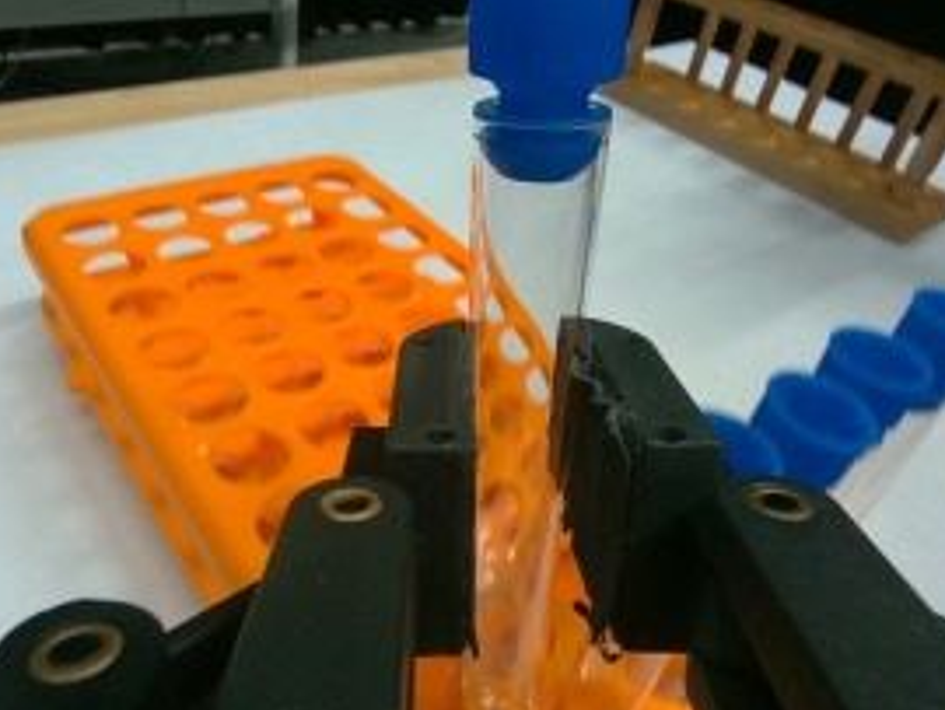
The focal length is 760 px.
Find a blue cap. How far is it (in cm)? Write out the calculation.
Pixel: (817, 421)
Edges: (771, 379), (849, 464)
Size in the image = √((849 - 771)² + (464 - 379)²) = 115 px
Physical size ≈ 1.6 cm
Depth = focal length · physical size / size in the image = 760 · 1.6 / 115 = 10.6 cm
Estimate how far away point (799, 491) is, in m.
0.07
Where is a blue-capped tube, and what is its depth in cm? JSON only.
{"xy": [547, 5], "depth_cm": 6.7}
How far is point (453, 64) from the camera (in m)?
0.61
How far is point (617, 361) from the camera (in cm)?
9.0
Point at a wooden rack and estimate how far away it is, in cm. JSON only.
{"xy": [873, 190], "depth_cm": 44.4}
